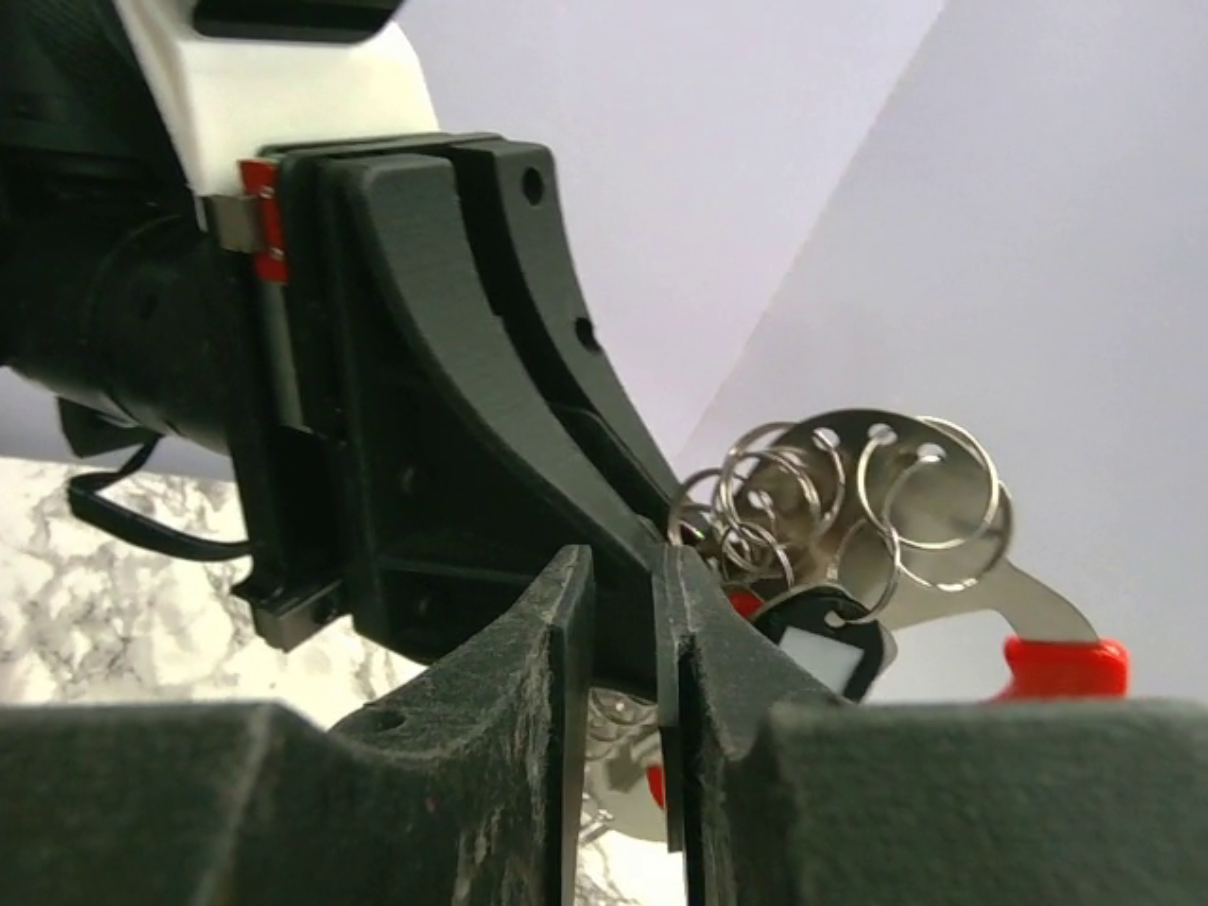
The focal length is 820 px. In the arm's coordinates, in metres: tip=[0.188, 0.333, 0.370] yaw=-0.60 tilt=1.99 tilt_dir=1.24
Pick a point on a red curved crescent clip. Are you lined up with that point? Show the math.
Red curved crescent clip: pixel (1061, 670)
Going straight down, the gripper lands at: (623, 565)
Offset right in the image ≈ 0.076 m
Offset up in the image ≈ -0.011 m
Image right, in the arm's axes = (cos(yaw), sin(yaw)) = (cos(-0.60), sin(-0.60)) = (0.825, -0.565)
Image up, in the arm's axes = (-sin(yaw), cos(yaw)) = (0.565, 0.825)
Move = offset right × image right + offset up × image up = 0.076 × (0.825, -0.565) + (-0.011) × (0.565, 0.825) = (0.056, -0.052) m
New position = tip + move = (0.188, 0.333) + (0.056, -0.052) = (0.244, 0.281) m
Distance to move = √(0.056² + (-0.052)²) = 0.076 m
Lined up (within 0.02 m)? 0.076 ≥ 0.02, so no
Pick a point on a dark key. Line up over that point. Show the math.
Dark key: pixel (844, 653)
Going straight down, the gripper lands at: (623, 565)
Offset right in the image ≈ 0.035 m
Offset up in the image ≈ -0.019 m
Image right, in the arm's axes = (cos(yaw), sin(yaw)) = (cos(-0.60), sin(-0.60)) = (0.825, -0.565)
Image up, in the arm's axes = (-sin(yaw), cos(yaw)) = (0.565, 0.825)
Move = offset right × image right + offset up × image up = 0.035 × (0.825, -0.565) + (-0.019) × (0.565, 0.825) = (0.018, -0.035) m
New position = tip + move = (0.188, 0.333) + (0.018, -0.035) = (0.206, 0.298) m
Distance to move = √(0.018² + (-0.035)²) = 0.039 m
Lined up to begin with (within 0.02 m)? 0.039 ≥ 0.02, so no
